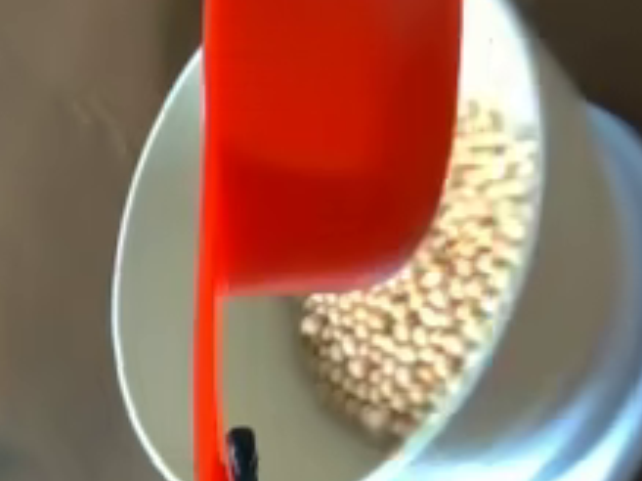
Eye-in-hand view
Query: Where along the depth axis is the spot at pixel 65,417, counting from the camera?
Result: I'd estimate 52.6 cm.
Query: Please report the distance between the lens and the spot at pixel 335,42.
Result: The camera is 10.2 cm from the spot at pixel 335,42.
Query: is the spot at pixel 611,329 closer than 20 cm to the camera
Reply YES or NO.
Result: NO
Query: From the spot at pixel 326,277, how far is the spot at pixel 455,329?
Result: It comes to 18.9 cm.
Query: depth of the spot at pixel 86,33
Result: 63.3 cm.
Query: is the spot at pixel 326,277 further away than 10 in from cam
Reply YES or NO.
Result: NO
